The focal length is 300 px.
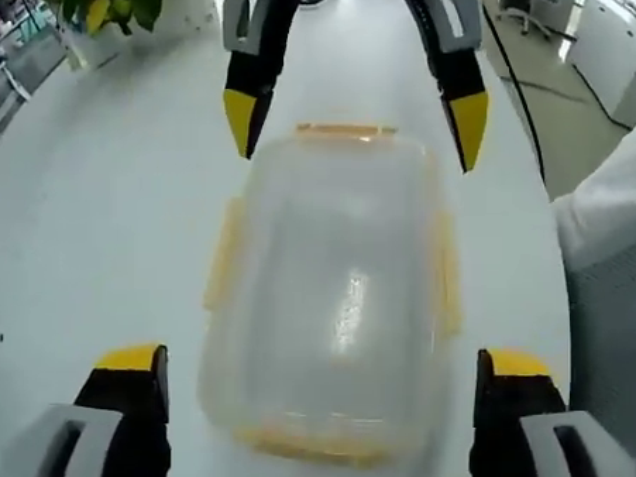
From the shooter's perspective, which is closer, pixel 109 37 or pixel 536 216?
pixel 536 216

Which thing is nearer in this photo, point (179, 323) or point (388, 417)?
point (388, 417)

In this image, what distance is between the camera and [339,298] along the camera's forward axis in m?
0.200

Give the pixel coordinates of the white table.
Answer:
[61, 215]

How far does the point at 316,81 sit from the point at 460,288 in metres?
0.271

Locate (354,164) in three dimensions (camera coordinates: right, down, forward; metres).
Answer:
(0.032, -0.064, 0.251)

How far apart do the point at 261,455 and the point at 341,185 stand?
0.213m

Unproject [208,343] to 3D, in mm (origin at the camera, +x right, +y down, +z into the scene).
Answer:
(-78, 76, 193)

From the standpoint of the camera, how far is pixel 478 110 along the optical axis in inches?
4.61

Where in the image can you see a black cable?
(523, 103)

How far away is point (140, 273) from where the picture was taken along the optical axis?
0.731 ft

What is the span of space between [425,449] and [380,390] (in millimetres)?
54

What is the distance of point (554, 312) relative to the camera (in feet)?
0.564

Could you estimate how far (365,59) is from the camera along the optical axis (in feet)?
1.082

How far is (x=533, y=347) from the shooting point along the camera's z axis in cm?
16.4

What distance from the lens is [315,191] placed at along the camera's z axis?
0.242 m

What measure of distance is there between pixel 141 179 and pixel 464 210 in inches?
12.29

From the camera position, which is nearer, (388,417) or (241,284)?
(388,417)

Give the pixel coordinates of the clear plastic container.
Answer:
(336, 287)

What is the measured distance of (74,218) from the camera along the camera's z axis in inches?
10.29
